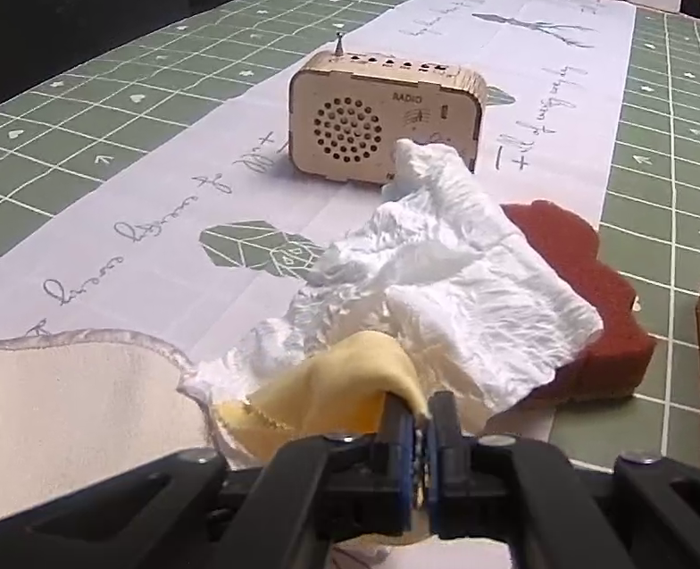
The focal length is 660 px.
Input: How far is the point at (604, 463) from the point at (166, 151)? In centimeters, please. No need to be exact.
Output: Around 34 centimeters, point to point.
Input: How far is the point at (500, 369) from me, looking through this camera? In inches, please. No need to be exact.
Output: 8 inches.
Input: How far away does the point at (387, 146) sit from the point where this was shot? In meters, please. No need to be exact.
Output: The point at (387, 146) sits about 0.39 meters away.
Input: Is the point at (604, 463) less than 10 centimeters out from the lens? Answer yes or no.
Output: No
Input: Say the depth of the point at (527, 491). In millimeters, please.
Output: Approximately 81 millimeters.
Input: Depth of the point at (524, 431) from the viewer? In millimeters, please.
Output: Approximately 259 millimeters.
